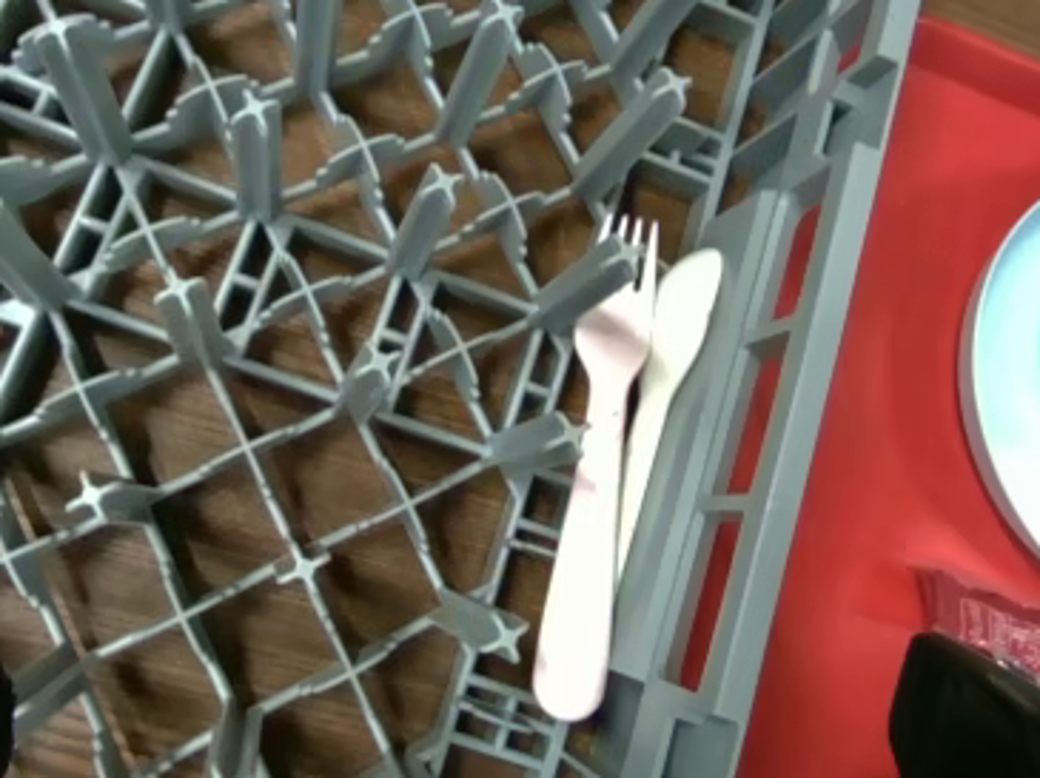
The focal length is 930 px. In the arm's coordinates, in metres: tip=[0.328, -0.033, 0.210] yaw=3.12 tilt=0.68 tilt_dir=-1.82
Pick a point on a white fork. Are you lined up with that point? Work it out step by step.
White fork: pixel (599, 497)
Where the gripper would land if lowered vertically: (330, 589)
Error right in the picture ~ 0.080 m
Error up in the picture ~ 0.030 m
Picture right, in the arm's axes = (cos(yaw), sin(yaw)) = (cos(3.12), sin(3.12)) = (-1.000, 0.022)
Picture up, in the arm's axes = (-sin(yaw), cos(yaw)) = (-0.022, -1.000)
Move = error right * picture right + error up * picture up = 0.080 * (-1.000, 0.022) + 0.030 * (-0.022, -1.000) = (-0.081, -0.028) m
Target = tip + move = (0.328, -0.033) + (-0.081, -0.028) = (0.247, -0.061) m
Distance to move = sqrt((-0.081)**2 + (-0.028)**2) = 0.086 m
Lined up (within 0.02 m)? 0.086 >= 0.02, so no
